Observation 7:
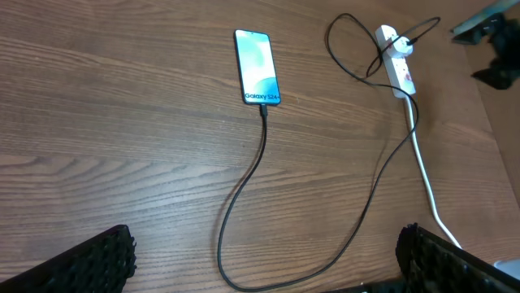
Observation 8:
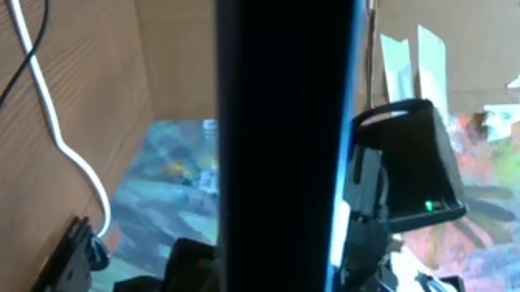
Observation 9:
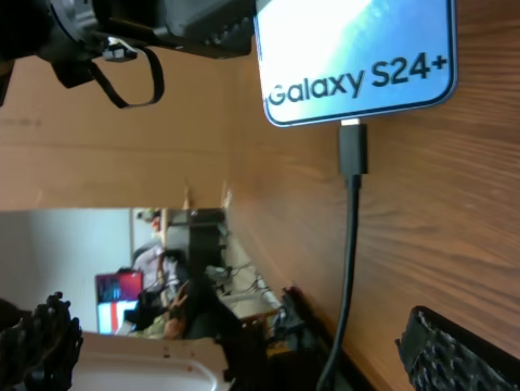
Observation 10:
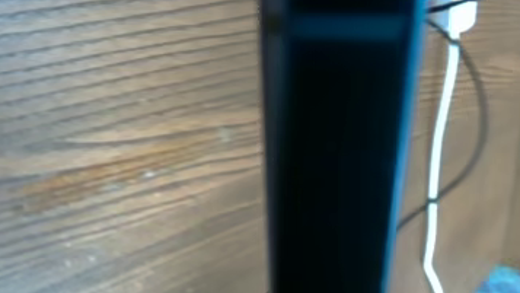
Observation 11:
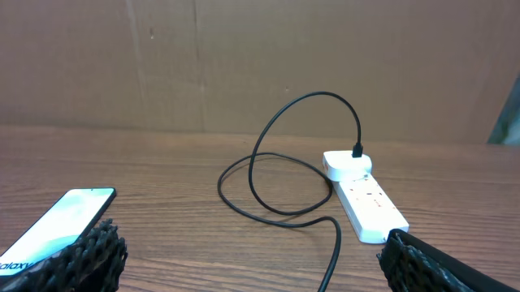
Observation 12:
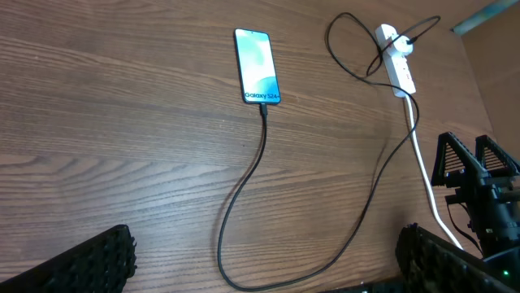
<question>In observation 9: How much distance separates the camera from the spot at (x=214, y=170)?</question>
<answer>91.0 cm</answer>
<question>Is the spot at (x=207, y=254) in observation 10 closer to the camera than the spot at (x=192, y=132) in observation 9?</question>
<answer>Yes</answer>
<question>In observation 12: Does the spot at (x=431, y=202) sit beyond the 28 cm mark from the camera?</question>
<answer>Yes</answer>
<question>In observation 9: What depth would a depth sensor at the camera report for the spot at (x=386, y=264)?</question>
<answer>37.3 cm</answer>
